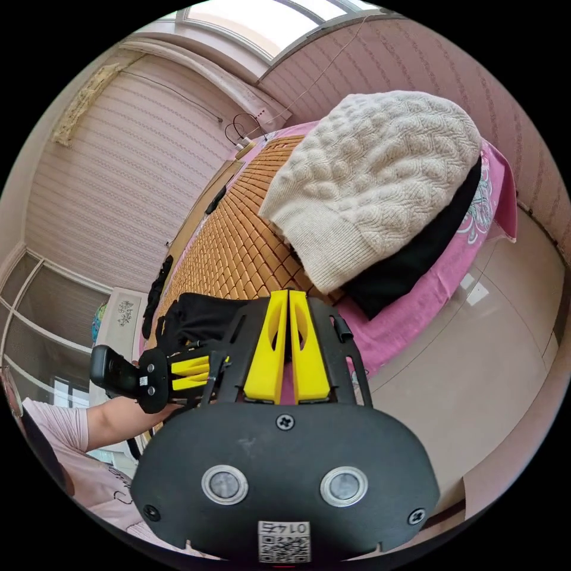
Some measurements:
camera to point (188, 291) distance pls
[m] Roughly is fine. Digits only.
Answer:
0.65
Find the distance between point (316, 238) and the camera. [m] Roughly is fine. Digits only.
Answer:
0.19
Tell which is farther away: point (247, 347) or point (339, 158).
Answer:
point (339, 158)
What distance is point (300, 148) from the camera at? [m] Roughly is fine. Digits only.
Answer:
0.20
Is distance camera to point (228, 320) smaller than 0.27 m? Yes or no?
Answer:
No.
